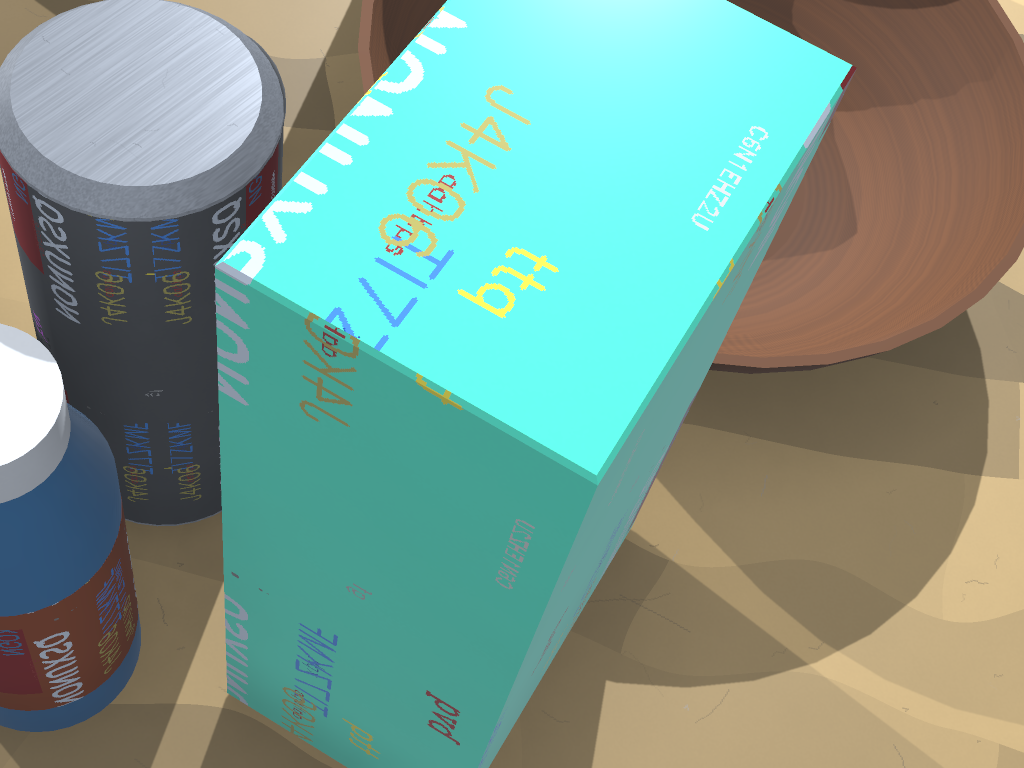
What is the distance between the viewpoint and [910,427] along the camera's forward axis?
433 mm

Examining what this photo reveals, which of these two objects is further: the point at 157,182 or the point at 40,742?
the point at 40,742

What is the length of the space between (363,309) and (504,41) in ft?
0.18

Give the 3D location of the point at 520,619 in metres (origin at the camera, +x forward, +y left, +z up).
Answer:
(0.251, -0.001, -0.038)

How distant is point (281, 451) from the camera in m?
0.25

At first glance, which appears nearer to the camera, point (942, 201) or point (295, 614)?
point (295, 614)

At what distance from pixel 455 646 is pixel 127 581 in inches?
3.61

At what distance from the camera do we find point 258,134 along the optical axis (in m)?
0.28

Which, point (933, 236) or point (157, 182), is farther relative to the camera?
point (933, 236)

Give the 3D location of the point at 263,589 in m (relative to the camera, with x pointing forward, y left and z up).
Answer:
(0.301, 0.048, -0.040)

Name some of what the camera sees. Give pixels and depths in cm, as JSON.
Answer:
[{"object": "can", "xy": [138, 223], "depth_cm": 27.5}]

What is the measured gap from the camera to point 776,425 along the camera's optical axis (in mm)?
426

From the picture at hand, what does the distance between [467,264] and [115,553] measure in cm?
12.5

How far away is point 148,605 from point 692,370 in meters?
0.17

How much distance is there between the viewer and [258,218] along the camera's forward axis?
221mm

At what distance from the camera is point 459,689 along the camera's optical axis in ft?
0.94

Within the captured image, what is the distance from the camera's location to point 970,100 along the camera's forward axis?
0.46 m

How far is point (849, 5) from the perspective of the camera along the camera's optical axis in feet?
1.58
